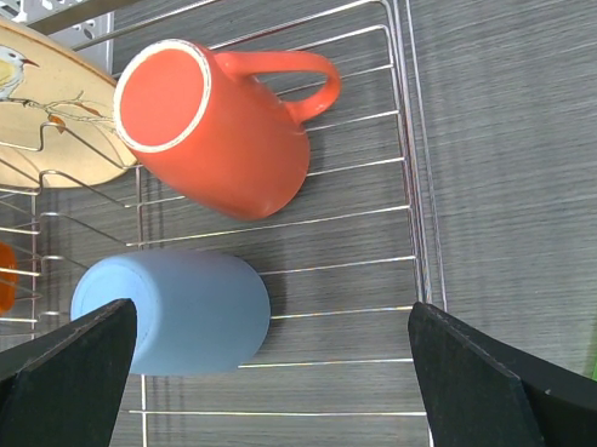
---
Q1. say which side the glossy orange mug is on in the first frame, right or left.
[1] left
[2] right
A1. [1]

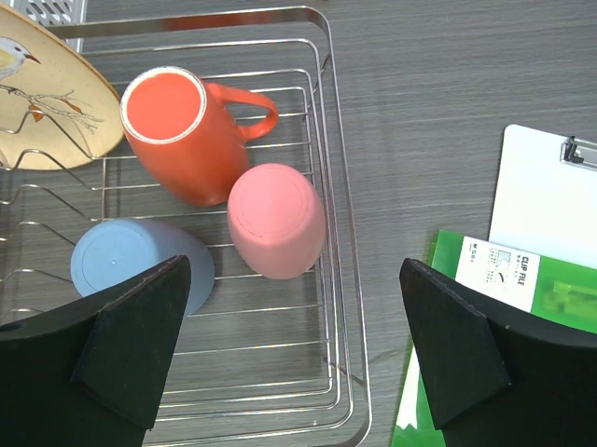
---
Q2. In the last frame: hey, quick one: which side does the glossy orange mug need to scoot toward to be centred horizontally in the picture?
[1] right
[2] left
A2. [1]

